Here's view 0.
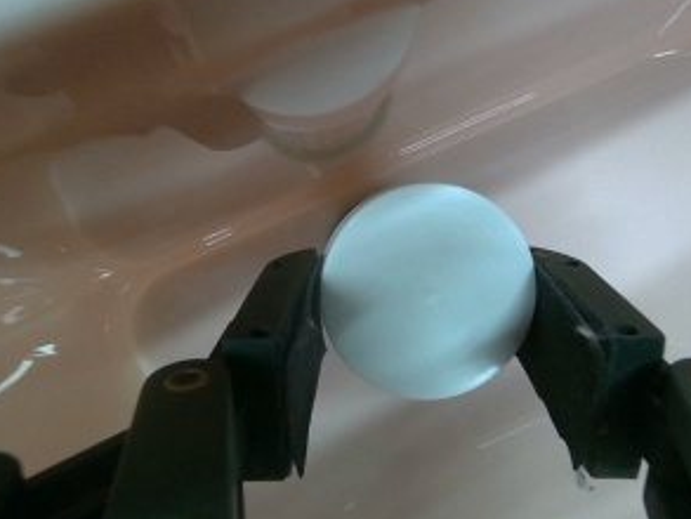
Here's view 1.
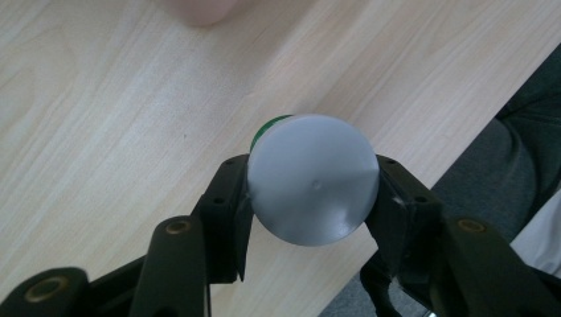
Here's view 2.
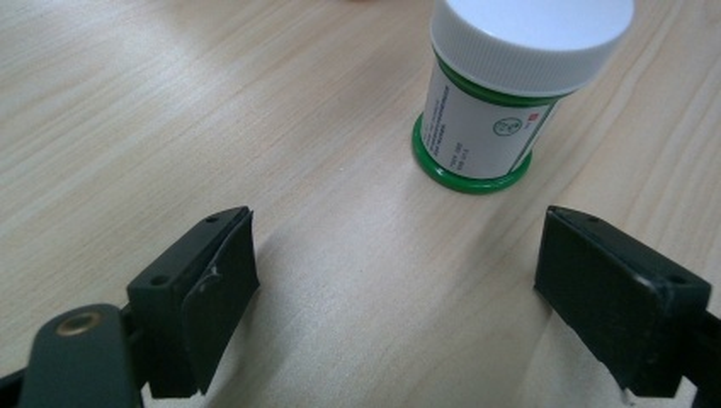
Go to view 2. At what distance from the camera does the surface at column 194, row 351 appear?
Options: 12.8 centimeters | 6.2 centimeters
6.2 centimeters
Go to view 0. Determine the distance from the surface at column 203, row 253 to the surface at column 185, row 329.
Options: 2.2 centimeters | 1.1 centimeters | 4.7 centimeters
2.2 centimeters
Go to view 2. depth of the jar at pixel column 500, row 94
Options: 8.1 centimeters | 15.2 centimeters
8.1 centimeters
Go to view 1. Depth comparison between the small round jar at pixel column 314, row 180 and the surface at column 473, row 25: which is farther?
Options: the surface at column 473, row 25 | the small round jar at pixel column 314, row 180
the surface at column 473, row 25
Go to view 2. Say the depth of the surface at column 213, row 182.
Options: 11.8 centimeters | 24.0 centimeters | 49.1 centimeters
11.8 centimeters
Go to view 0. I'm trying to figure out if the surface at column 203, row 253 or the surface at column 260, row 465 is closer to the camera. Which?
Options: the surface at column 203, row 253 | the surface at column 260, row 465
the surface at column 260, row 465
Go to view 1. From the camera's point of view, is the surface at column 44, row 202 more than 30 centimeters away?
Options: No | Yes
No
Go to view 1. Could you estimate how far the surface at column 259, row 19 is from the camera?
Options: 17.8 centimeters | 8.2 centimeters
17.8 centimeters
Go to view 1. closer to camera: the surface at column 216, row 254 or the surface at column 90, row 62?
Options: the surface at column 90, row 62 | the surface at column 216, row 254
the surface at column 216, row 254
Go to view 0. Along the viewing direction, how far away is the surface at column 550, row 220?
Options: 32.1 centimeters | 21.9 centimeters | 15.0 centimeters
15.0 centimeters
